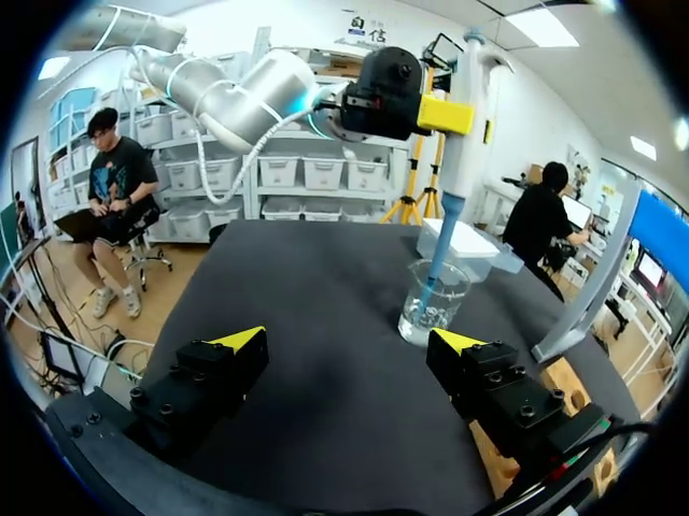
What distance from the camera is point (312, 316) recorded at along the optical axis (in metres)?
0.262

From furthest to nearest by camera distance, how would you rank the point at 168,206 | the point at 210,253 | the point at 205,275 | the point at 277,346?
the point at 168,206, the point at 210,253, the point at 205,275, the point at 277,346

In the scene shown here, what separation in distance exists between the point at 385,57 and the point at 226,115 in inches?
8.91

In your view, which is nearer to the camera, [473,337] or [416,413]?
[416,413]

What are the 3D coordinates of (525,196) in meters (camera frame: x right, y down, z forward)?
(1.106, -0.342, 1.072)

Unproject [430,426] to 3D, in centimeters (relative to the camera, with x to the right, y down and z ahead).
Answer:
(7.3, 15.7, 14.8)

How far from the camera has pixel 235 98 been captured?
24.1 centimetres

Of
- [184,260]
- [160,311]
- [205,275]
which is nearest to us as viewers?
[205,275]

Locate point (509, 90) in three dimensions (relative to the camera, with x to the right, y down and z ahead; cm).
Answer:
(196.0, -195.3, 170.4)

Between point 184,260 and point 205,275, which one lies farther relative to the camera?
point 184,260

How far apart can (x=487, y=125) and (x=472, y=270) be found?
0.264 m

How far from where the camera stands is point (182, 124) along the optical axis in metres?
1.144

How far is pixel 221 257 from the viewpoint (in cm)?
34.5

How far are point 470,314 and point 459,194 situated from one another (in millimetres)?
208

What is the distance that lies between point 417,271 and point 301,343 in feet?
0.470

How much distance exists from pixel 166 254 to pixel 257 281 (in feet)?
6.291

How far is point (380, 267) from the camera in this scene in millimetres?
375

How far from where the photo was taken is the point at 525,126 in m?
1.943

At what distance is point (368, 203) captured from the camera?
196.4 cm

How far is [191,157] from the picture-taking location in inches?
60.63

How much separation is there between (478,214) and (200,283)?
9.181ft

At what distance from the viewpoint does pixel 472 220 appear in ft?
8.124

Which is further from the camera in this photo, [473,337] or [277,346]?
[473,337]
